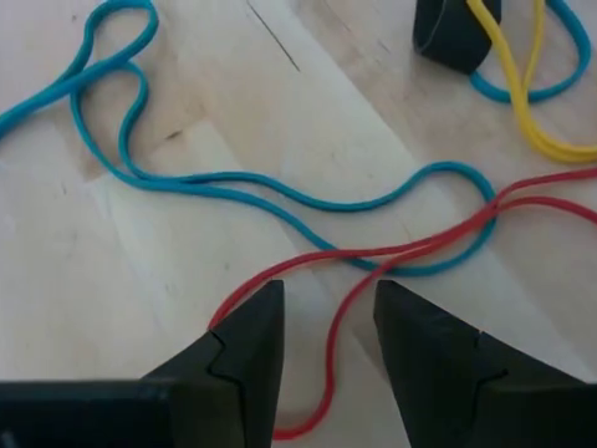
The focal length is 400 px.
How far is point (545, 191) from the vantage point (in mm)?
119

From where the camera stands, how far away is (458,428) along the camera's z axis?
65 millimetres

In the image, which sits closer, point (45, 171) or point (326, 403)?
point (326, 403)

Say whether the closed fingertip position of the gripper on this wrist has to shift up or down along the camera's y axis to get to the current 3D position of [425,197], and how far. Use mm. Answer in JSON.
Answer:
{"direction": "up", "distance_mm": 28}

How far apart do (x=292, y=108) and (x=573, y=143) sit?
8.8cm

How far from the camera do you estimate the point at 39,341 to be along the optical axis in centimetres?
10.8

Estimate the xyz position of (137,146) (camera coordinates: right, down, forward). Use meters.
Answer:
(-0.051, -0.024, 0.126)

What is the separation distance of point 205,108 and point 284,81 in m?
0.027

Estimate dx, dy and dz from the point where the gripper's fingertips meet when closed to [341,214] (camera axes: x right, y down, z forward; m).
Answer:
(0.003, -0.023, 0.009)

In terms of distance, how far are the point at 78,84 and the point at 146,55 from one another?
2.4 centimetres

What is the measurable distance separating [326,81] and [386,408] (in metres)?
0.099

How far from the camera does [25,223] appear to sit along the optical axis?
11.8 centimetres

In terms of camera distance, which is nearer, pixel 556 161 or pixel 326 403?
pixel 326 403

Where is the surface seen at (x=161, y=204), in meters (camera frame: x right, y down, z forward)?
(-0.041, -0.006, 0.120)

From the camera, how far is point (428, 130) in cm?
12.6

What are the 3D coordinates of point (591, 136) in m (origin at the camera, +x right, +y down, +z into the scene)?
(0.091, -0.027, 0.125)

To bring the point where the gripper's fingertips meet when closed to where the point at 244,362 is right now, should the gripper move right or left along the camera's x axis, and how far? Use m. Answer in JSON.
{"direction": "left", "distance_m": 0.018}

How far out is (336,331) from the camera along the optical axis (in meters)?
0.107

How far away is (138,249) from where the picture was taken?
0.379 feet

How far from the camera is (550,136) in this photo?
0.409 feet

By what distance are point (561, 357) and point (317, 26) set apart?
0.126 m

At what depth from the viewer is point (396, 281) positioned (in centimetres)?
11.1

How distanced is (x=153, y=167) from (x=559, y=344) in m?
0.125

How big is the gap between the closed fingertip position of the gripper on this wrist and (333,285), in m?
0.004
